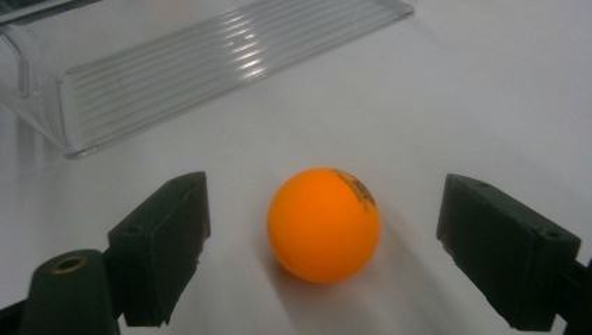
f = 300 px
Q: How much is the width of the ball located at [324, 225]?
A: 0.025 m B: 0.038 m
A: B: 0.038 m
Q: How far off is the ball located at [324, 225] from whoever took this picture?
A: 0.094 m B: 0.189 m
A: A: 0.094 m
